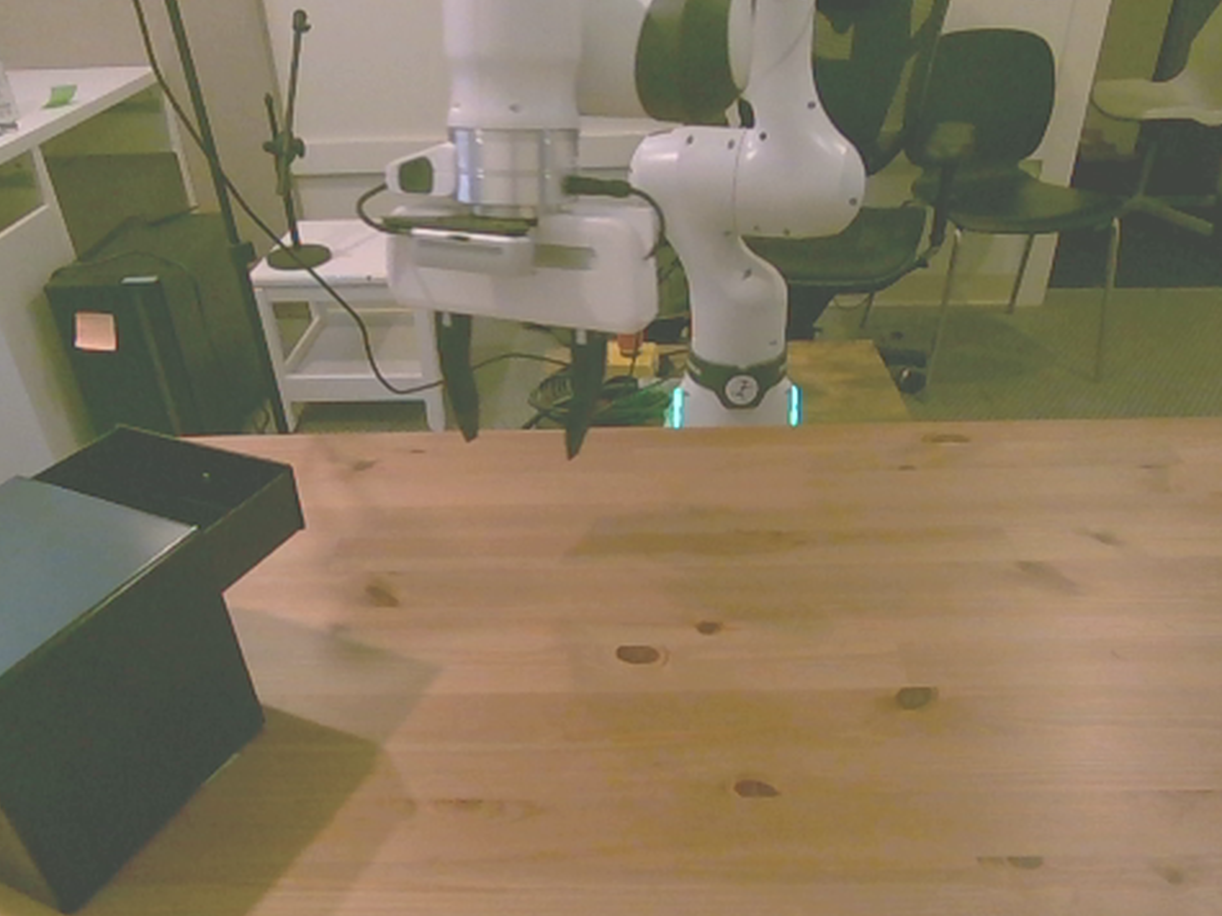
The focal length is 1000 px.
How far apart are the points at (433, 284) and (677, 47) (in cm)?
22.4
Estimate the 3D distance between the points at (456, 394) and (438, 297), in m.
0.073
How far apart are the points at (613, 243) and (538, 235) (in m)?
0.054
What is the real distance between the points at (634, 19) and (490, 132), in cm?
12.1
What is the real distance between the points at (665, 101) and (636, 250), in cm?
10.6
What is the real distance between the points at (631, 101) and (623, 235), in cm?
10.9
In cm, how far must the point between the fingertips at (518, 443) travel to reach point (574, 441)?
5.0
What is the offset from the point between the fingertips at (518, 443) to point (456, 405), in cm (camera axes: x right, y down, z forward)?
-4.5, -2.8, -0.1
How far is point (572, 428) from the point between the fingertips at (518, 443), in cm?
5.7
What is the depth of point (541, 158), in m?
0.622
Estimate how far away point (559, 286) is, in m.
0.656
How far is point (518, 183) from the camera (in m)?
0.624
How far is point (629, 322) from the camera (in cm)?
64.3
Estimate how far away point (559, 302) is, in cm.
65.9
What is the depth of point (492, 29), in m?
0.589
